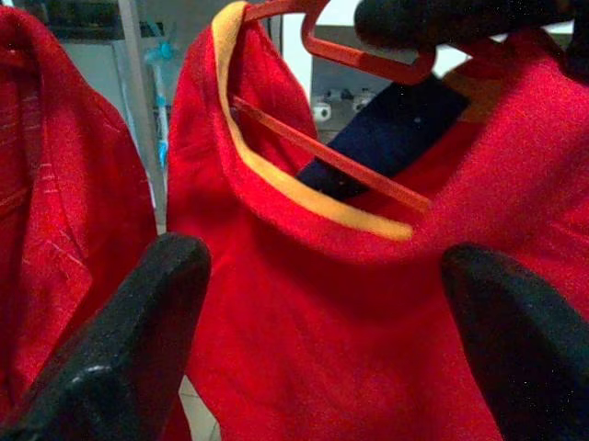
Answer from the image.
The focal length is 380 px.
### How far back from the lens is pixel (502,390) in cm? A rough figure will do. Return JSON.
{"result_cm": 7}

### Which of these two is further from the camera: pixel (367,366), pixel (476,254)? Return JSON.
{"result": "pixel (367,366)"}

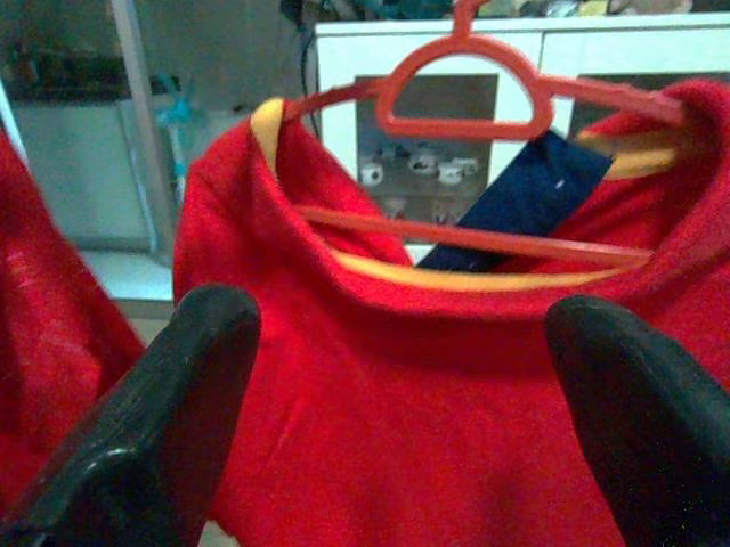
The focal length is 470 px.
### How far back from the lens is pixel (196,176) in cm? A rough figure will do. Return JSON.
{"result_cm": 24}

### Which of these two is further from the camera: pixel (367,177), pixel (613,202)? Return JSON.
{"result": "pixel (367,177)"}

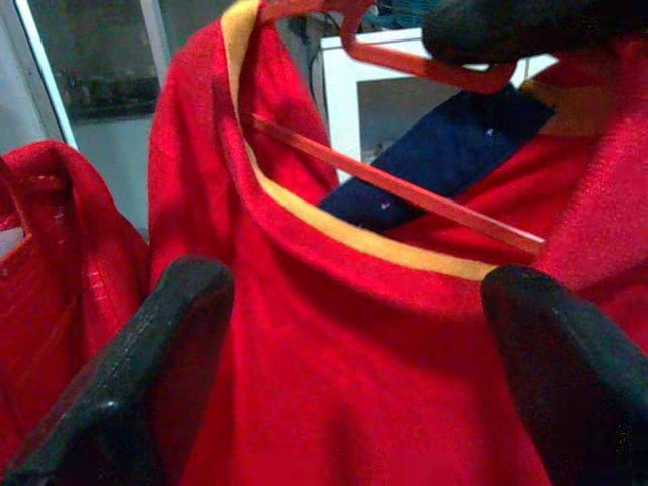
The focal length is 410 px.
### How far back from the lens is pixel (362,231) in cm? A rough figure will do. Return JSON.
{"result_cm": 18}

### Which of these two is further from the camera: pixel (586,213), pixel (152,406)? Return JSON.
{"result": "pixel (586,213)"}

